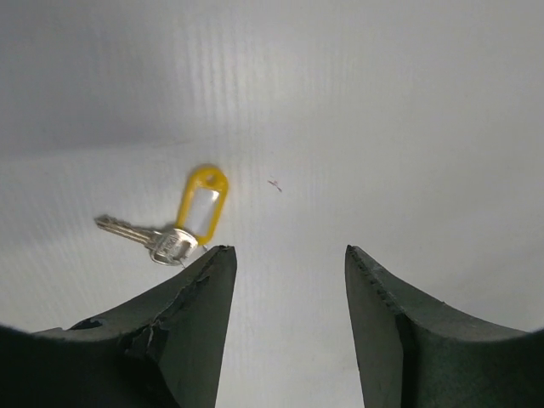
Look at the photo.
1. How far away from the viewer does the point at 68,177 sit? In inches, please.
7.0
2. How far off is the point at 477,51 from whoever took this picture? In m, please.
0.245
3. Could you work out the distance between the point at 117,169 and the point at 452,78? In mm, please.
221
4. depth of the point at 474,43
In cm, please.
24.2
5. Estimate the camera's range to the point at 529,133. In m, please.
0.310
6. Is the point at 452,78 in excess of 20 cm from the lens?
yes
